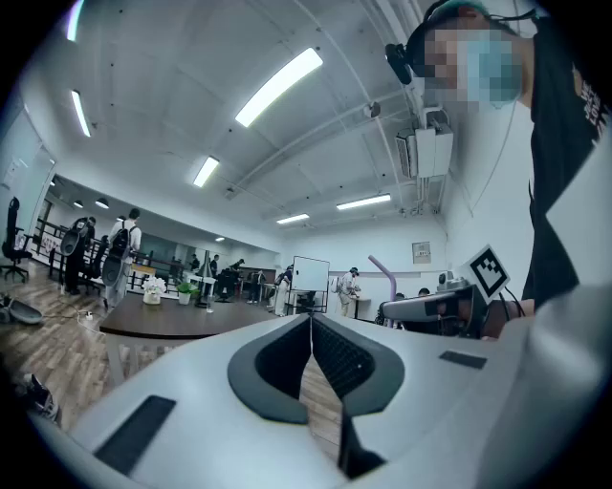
Which is further off, the surface at 414,139 or the surface at 345,143?
the surface at 345,143

camera to the surface at 417,180 distance pls
Give it in cm.
229cm

Which is farther out, the surface at 342,223 or the surface at 345,137?
the surface at 342,223

The surface at 406,175 further away than the surface at 376,298?
no

